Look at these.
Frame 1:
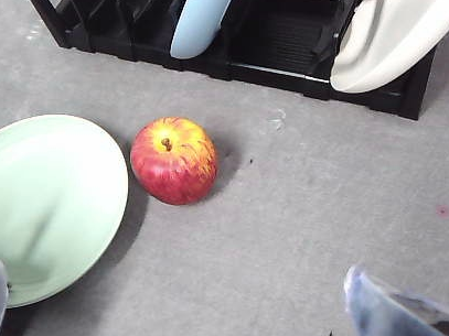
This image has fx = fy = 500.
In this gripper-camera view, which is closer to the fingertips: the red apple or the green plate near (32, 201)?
The red apple.

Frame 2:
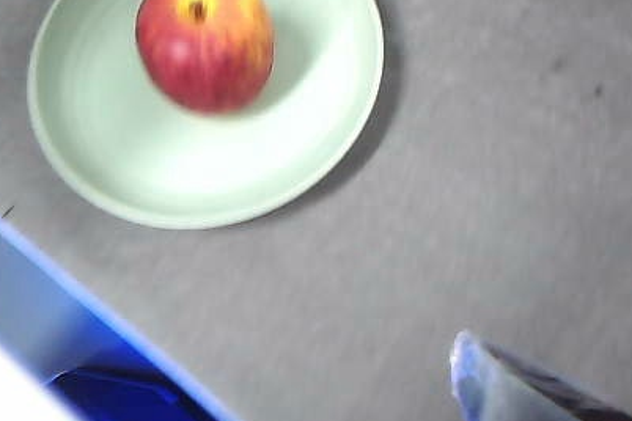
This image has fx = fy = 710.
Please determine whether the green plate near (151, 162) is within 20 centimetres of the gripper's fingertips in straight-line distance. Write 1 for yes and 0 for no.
0

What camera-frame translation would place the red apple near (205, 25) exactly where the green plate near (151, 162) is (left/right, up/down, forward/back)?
3.1 centimetres left, 6.2 centimetres down and 5.8 centimetres forward.

